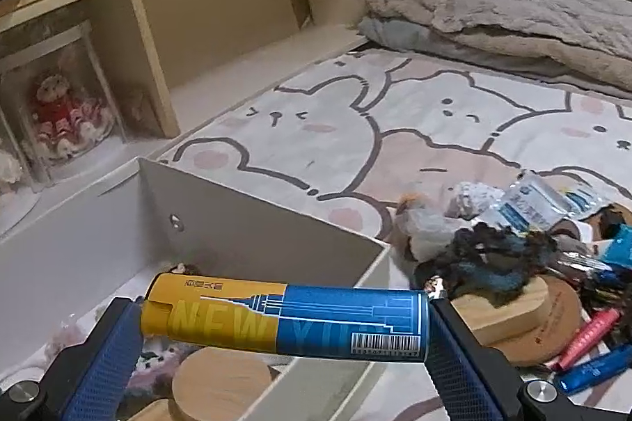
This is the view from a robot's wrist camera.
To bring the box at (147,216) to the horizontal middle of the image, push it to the right.
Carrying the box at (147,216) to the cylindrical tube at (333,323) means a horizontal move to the right in the frame.
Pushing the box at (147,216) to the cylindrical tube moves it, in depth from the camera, closer
